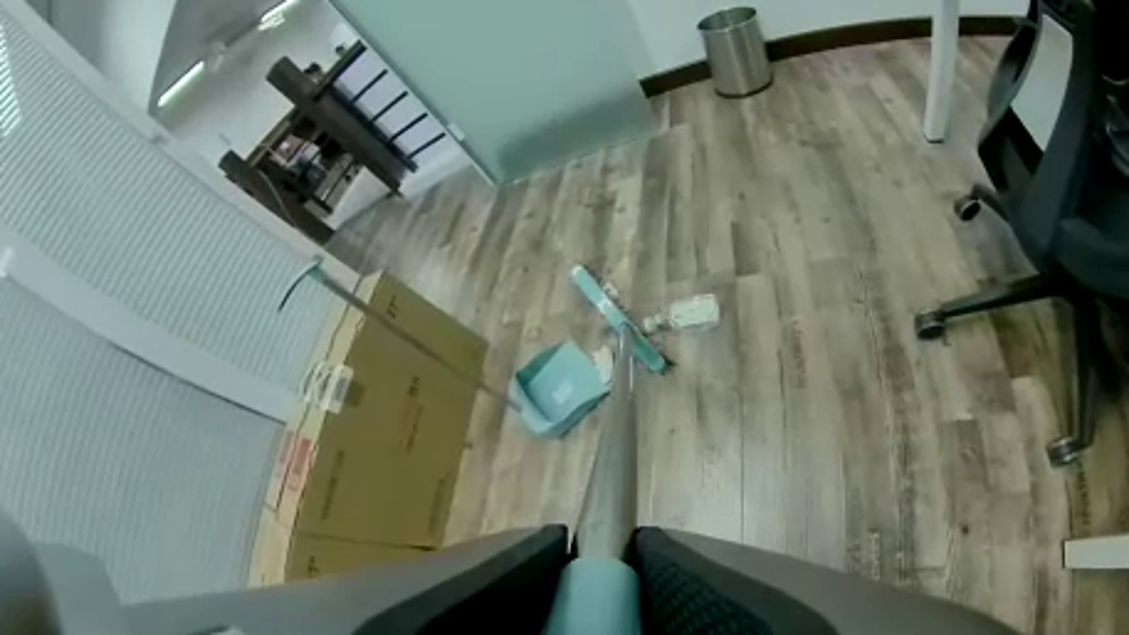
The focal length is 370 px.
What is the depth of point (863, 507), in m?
0.598
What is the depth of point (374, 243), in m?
2.335
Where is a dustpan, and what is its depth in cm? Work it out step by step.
Position in the image: (557, 389)
Edge pixels: (523, 421), (587, 357)
Apparent size = √((587 − 523)² + (421 − 357)²) = 91 px
Real size ≈ 25.2 cm
Depth = focal length × real size / apparent size = 370 × 25.2 / 91 = 102.5 cm
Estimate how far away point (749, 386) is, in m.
0.807
